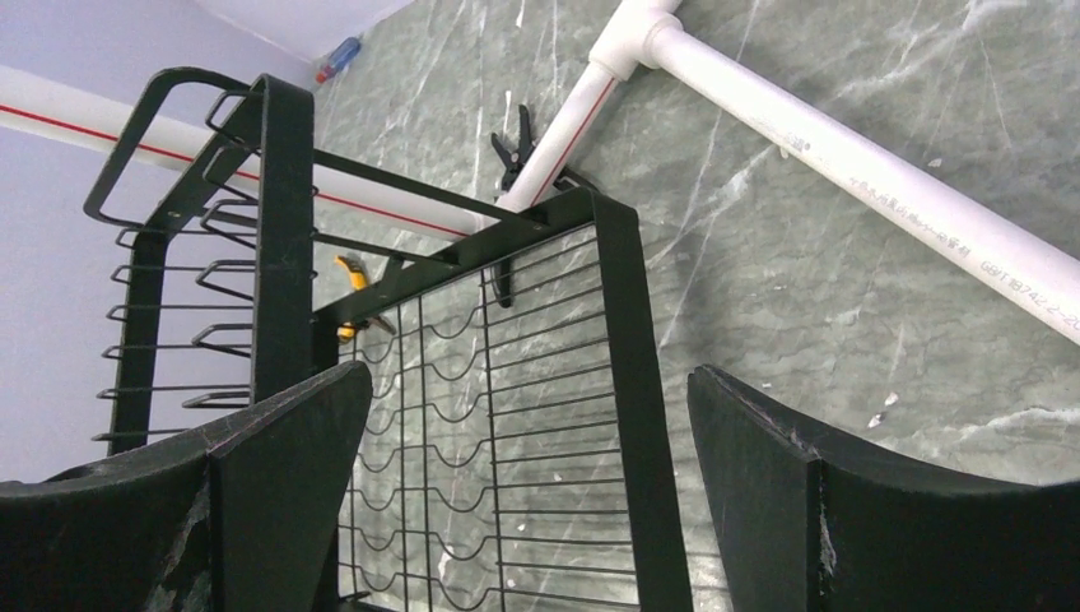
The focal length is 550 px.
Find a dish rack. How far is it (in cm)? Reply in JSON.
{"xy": [507, 513], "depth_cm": 42.9}
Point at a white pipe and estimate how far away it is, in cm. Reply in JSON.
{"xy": [46, 109], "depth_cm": 23.9}
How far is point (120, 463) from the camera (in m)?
0.080
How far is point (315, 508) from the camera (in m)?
0.115
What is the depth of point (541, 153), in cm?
41.6
